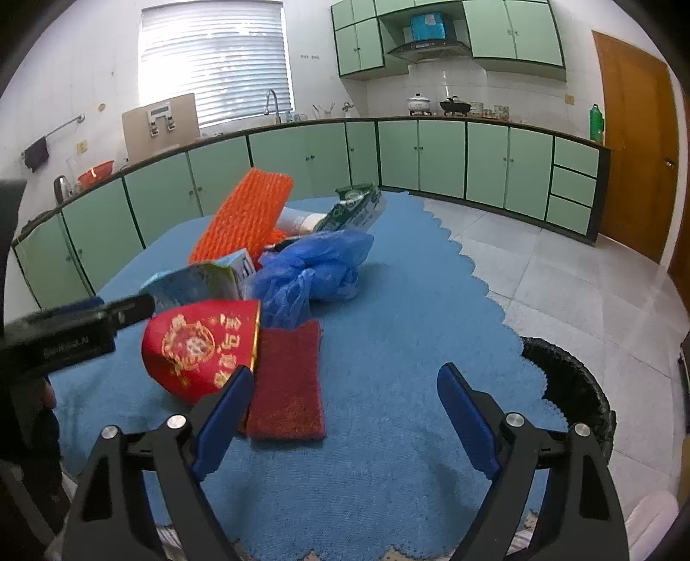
Query: quick q: pixel (422, 472) under 2 inches from the cam? Answer yes or no.
Result: no
Query: which of pixel (162, 147) and the spot at pixel (202, 345) does the camera see from farther away
Use a full sentence.
Result: Of the pair pixel (162, 147) and the spot at pixel (202, 345), the one farther out is pixel (162, 147).
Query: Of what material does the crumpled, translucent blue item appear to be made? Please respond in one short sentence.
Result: It appears to be made of thin plastic.
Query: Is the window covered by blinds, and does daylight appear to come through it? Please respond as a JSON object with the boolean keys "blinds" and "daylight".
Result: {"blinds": true, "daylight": true}
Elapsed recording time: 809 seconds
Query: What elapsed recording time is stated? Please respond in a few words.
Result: 809 seconds
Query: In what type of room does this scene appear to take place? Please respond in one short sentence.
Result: The scene appears to take place in a kitchen.
